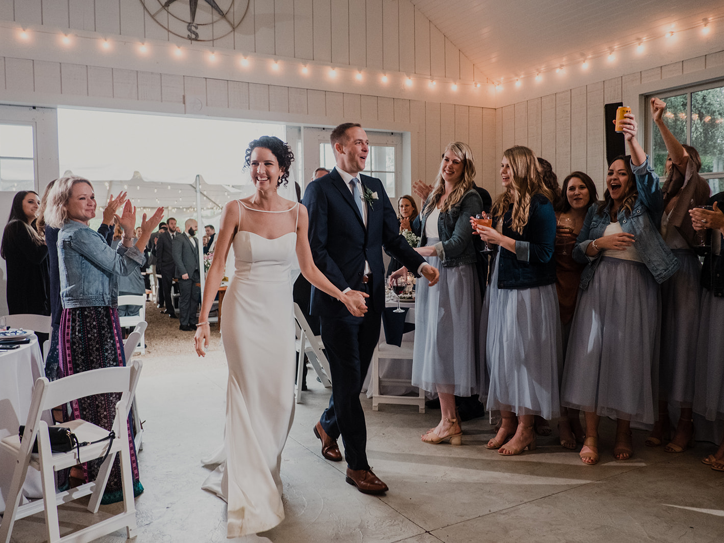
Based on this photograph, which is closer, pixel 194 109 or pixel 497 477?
pixel 497 477

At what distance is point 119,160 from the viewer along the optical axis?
1188cm

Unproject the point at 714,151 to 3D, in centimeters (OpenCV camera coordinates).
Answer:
(335, -114, 548)

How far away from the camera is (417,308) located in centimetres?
383

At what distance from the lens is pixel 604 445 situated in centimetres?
369

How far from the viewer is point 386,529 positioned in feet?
8.59

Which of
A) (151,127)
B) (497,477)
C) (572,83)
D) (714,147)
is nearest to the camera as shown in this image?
(497,477)

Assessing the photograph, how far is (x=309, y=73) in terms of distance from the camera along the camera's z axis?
22.5ft

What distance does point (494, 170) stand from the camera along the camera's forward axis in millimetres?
8066

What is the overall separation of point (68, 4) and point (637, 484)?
633 centimetres

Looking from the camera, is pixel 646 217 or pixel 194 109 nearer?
pixel 646 217

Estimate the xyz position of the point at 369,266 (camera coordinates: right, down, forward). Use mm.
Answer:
(38, -28, 3102)

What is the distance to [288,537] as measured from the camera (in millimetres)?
2551

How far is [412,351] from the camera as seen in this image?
14.3ft

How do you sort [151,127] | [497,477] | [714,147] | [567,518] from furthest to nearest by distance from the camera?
[151,127] → [714,147] → [497,477] → [567,518]

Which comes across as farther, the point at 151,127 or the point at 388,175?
the point at 151,127

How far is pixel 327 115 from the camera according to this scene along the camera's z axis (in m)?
7.01

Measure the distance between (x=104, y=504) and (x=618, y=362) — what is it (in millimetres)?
2932

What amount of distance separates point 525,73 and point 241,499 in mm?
6553

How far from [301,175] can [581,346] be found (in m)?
4.46

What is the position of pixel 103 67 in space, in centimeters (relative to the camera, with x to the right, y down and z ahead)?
(-262, -206, 581)

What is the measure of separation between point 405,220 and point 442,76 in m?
2.34

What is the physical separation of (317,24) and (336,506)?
577cm
